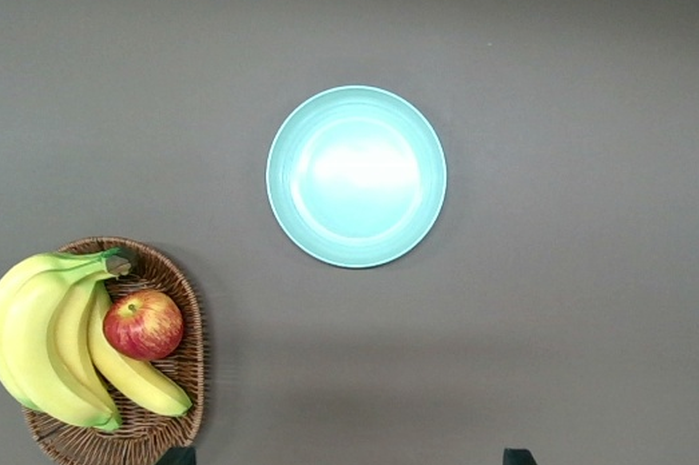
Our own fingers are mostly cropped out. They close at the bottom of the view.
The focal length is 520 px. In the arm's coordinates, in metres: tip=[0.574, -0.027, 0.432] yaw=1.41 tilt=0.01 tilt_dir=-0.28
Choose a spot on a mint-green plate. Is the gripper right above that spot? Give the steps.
Mint-green plate: at (357, 177)
Spot straight below the gripper: (375, 282)
Offset right in the picture: about -0.018 m
Offset up in the picture: about 0.121 m
Picture right, in the arm's axes = (cos(yaw), sin(yaw)) = (cos(1.41), sin(1.41)) = (0.160, 0.987)
Picture up, in the arm's axes = (-sin(yaw), cos(yaw)) = (-0.987, 0.160)
Move = offset right * picture right + offset up * picture up = -0.018 * (0.160, 0.987) + 0.121 * (-0.987, 0.160) = (-0.122, 0.002) m
Target = tip + move = (0.574, -0.027) + (-0.122, 0.002) = (0.452, -0.025) m
Distance to move = sqrt((-0.122)^2 + 0.002^2) = 0.122 m
Lined up (within 0.02 m)? 0.122 >= 0.02, so no
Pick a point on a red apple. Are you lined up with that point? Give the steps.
Red apple: at (143, 324)
Spot straight below the gripper: (375, 282)
Offset right in the picture: about -0.237 m
Offset up in the picture: about -0.028 m
Picture right, in the arm's axes = (cos(yaw), sin(yaw)) = (cos(1.41), sin(1.41)) = (0.160, 0.987)
Picture up, in the arm's axes = (-sin(yaw), cos(yaw)) = (-0.987, 0.160)
Move = offset right * picture right + offset up * picture up = -0.237 * (0.160, 0.987) + (-0.028) * (-0.987, 0.160) = (-0.010, -0.238) m
Target = tip + move = (0.574, -0.027) + (-0.010, -0.238) = (0.564, -0.265) m
Distance to move = sqrt((-0.010)^2 + (-0.238)^2) = 0.238 m
Lined up (within 0.02 m)? 0.238 >= 0.02, so no
